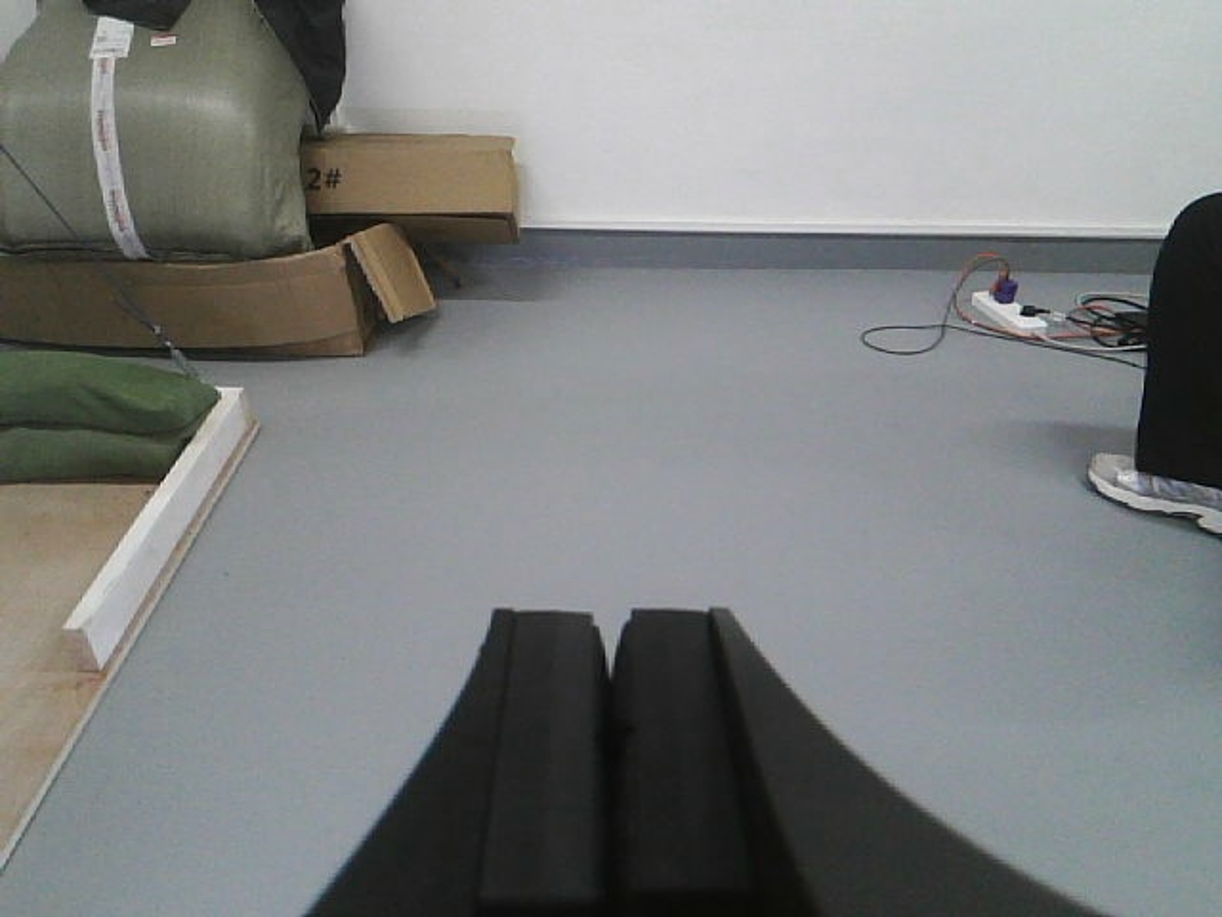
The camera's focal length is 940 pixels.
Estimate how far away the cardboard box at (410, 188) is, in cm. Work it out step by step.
True size ≈ 23.9 cm
Edges: (410, 136), (410, 235)
Size in the image = 235 - 136 = 99 px
Depth = focal length × true size / size in the image = 940 × 23.9 / 99 = 226.9 cm
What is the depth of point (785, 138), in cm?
243.3
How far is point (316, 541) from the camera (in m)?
1.578
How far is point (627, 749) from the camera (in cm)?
10.7
